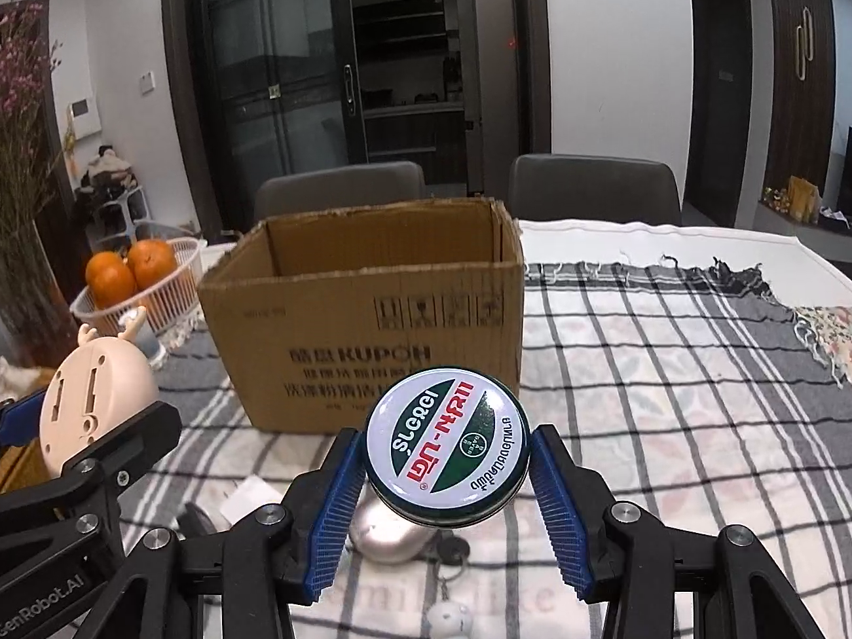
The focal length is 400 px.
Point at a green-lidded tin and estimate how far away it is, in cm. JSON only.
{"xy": [448, 456], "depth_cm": 10.5}
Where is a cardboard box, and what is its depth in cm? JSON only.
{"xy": [332, 305], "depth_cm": 24.8}
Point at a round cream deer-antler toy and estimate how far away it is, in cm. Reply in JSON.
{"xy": [103, 382], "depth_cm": 10.7}
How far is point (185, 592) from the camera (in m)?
0.058
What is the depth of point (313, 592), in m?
0.063
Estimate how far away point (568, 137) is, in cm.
133.7
